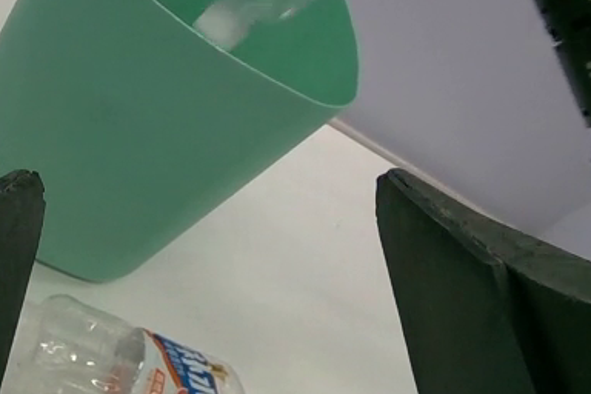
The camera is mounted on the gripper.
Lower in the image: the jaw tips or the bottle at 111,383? the bottle at 111,383
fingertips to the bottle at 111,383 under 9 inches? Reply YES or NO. NO
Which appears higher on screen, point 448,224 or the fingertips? the fingertips
